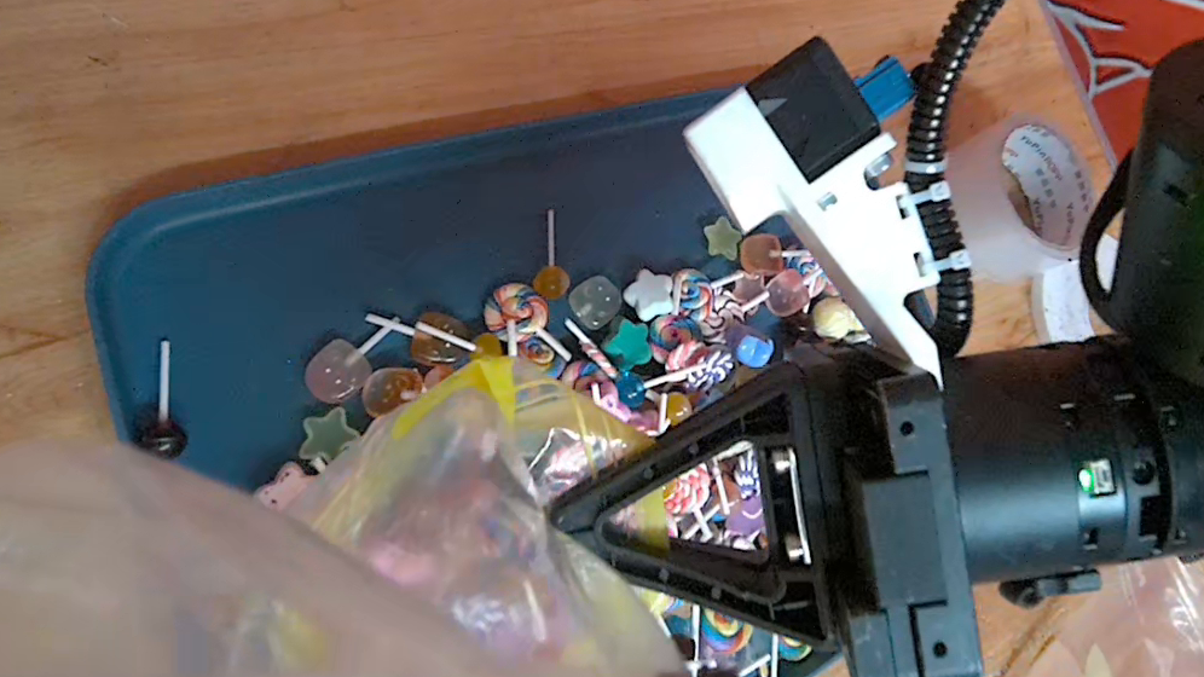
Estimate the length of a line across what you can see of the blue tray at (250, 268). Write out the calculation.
Actual size: about 25.8 cm
Edges: (101, 363), (703, 243)
Size in pixels = sqrt((703 - 101)^2 + (363 - 243)^2) = 614 px
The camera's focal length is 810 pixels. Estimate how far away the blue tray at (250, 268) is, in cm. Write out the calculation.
Depth = focal length * actual size / size in pixels = 810 * 25.8 / 614 = 34.0 cm
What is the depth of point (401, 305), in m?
0.346
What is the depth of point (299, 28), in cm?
36.4
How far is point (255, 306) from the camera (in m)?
0.321
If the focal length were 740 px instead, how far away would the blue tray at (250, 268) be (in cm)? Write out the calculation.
Depth = focal length * actual size / size in pixels = 740 * 25.8 / 614 = 31.1 cm
